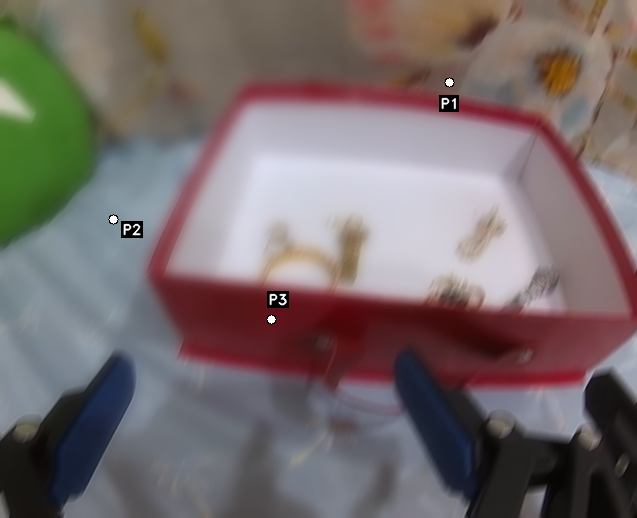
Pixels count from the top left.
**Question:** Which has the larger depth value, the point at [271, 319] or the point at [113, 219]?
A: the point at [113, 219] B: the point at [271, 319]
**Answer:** A

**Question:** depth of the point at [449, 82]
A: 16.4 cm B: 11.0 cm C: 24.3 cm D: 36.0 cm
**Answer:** D

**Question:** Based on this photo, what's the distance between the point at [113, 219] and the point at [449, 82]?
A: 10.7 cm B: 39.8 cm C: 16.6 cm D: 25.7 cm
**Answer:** B

